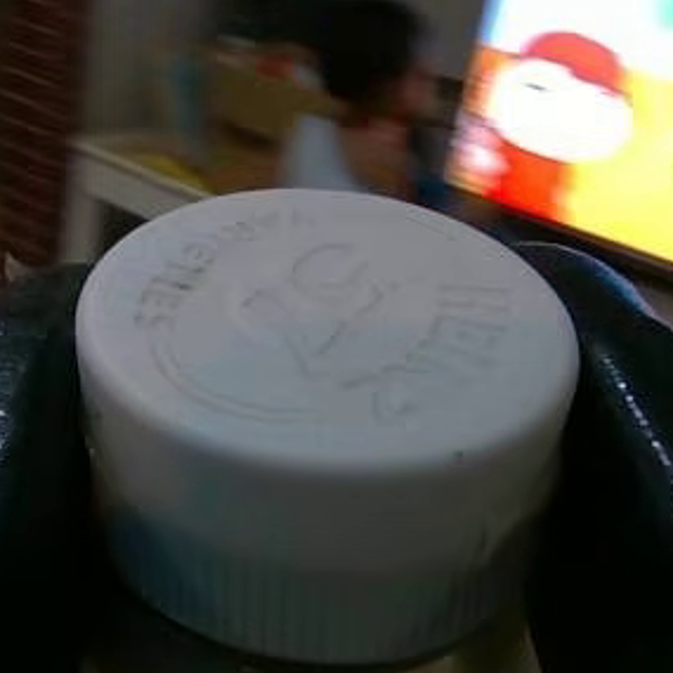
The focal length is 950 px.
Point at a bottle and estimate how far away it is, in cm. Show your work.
Position in the image: (329, 376)
Edge pixels: (98, 495), (537, 510)
Apparent span = sqrt((537 - 98)^2 + (510 - 495)^2) = 439 px
True span ≈ 3.1 cm
Depth = focal length * true span / apparent span = 950 * 3.1 / 439 = 6.7 cm
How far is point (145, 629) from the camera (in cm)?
7.1
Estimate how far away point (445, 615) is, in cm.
6.6
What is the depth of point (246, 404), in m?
0.063
